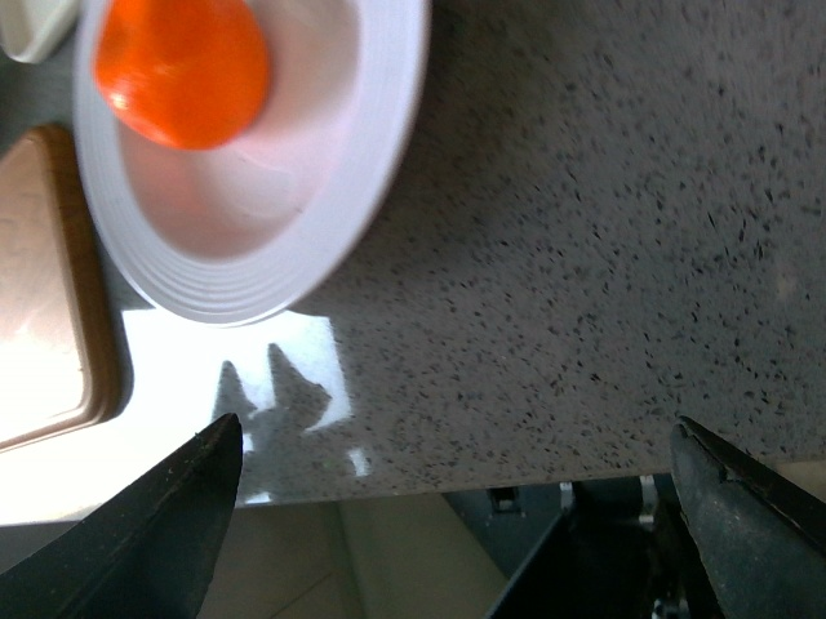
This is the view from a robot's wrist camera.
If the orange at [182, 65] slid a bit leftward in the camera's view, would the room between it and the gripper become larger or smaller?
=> Larger
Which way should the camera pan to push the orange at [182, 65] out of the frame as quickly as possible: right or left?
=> Right
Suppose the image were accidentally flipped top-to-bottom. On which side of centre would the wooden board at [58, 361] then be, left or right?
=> Left
